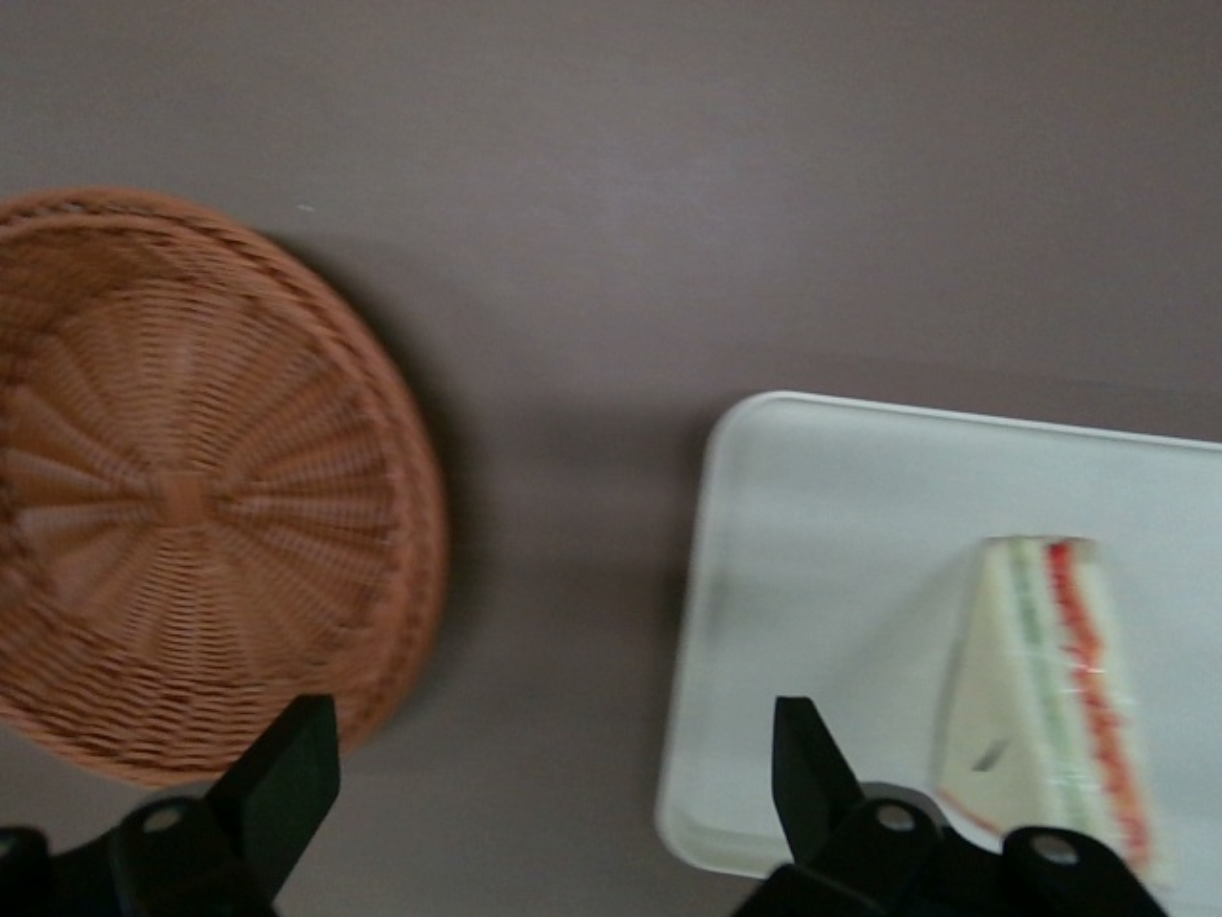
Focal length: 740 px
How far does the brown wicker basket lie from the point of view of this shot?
Close to 38.4 centimeters.

